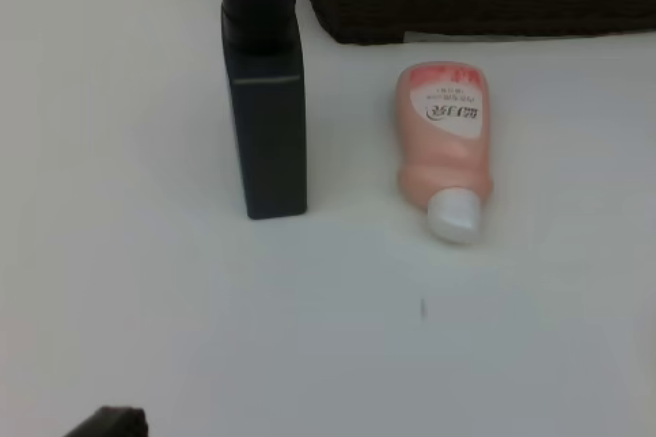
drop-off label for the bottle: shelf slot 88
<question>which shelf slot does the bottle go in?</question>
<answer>Slot 88</answer>
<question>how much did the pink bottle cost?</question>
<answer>Can't tell from the photo</answer>
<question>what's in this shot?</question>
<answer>A pink bottle with a white cap lies on a white surface, with a black upright-looking object to its left and dark items at the edges.</answer>
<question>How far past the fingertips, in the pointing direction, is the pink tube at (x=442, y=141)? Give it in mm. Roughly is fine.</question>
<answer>328</answer>
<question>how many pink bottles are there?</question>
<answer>Just one</answer>
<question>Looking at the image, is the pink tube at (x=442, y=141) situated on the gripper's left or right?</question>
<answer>right</answer>
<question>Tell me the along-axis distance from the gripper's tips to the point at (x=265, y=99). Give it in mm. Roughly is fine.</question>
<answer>266</answer>
